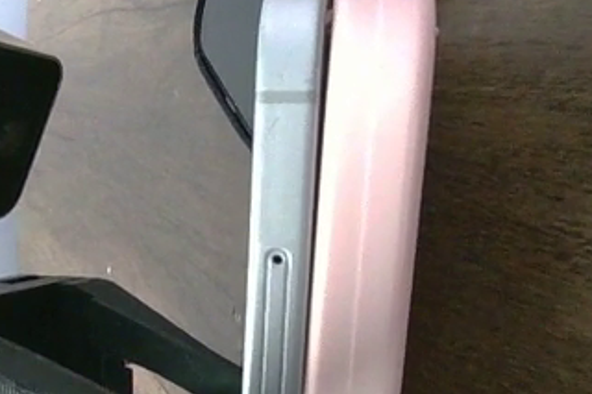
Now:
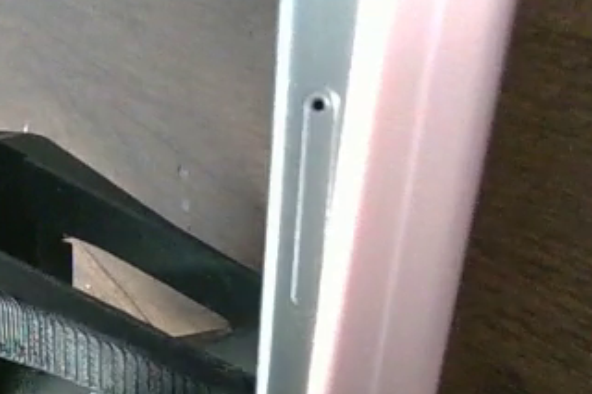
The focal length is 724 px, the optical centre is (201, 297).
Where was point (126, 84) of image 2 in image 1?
[191, 237]
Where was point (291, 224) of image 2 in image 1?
moved
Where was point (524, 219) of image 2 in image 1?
[498, 370]
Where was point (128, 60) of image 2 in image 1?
[193, 217]
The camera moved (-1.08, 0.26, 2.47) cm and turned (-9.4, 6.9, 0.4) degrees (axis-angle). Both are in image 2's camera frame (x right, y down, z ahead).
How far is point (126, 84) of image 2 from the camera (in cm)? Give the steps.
Match in image 1: (191, 237)
Lens distortion: small
With the camera's turn undone = (191, 237) rotated by (9.4, -6.9, -0.4) degrees = (101, 114)
Shift in y = 114 − 84 = 30 px
Pixels from centre = 114 − 297 = -183 px
Depth = (focal length × move down − pixels from centre × move ahead) / shift = (724 × 0.26 − (-183) × 2.47) / 30 = (188.24 − (-452.01)) / 30 = 640.25 / 30 = 21.3 cm
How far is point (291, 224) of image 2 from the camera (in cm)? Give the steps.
Match in image 1: it moved, so can't triangulate
Depth by eye ≈ 6.6 cm
